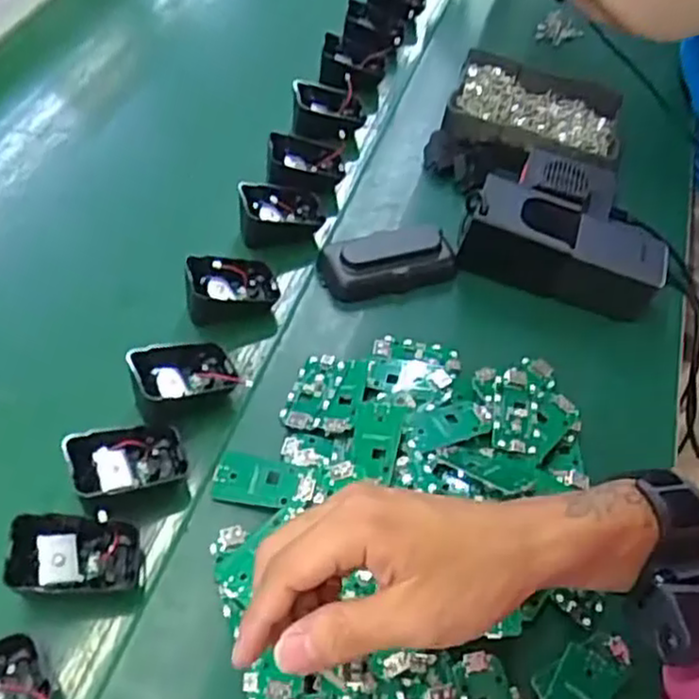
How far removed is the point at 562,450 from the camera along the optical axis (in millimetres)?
504

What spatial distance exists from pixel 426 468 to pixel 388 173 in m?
0.317

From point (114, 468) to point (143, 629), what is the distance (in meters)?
0.097

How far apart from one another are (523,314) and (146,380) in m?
0.302

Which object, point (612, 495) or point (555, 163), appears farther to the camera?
point (555, 163)

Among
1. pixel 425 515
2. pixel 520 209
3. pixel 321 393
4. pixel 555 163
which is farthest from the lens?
pixel 555 163

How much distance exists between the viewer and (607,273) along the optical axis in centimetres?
57.7

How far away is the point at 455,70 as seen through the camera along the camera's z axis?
0.854 metres

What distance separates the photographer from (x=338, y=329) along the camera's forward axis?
0.553m

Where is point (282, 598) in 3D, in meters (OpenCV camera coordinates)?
(-0.028, 0.103, 0.304)

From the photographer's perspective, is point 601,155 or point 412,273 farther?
point 601,155

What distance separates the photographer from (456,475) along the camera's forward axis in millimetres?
455

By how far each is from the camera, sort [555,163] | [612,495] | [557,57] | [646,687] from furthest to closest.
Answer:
[557,57] → [555,163] → [646,687] → [612,495]

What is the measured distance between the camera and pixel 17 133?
66.1 centimetres

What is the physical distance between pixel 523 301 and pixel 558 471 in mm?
166

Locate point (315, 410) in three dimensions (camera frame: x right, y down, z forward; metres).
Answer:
(-0.023, 0.042, 0.498)

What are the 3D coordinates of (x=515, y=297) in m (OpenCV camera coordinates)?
(0.137, -0.043, 0.605)

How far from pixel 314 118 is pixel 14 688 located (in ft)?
1.700

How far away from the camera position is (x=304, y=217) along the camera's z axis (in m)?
0.615

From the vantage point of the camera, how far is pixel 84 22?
3.474 ft

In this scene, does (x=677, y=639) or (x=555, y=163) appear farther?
(x=555, y=163)

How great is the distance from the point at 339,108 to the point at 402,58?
0.142 meters

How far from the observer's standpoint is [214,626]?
412mm
